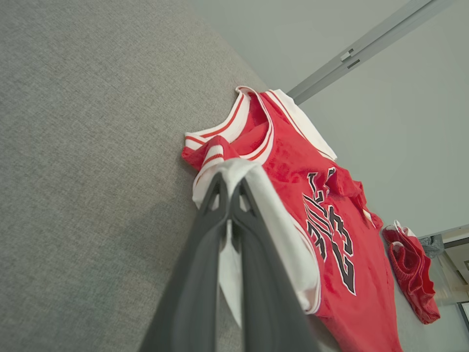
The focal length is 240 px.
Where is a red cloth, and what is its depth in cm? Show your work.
Location: (411, 262)
Edges: (395, 224), (434, 320)
Span in the image = √((434 − 395)² + (320 − 224)²) = 104 px
Actual span ≈ 18.3 cm
Depth = focal length × actual span / span in the image = 240 × 18.3 / 104 = 42.2 cm
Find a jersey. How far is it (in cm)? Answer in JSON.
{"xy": [267, 135], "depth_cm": 26.9}
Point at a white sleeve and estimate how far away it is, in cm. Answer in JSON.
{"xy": [302, 123], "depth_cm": 36.1}
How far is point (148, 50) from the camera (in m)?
0.218
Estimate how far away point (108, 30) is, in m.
0.195
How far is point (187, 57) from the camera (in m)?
0.257
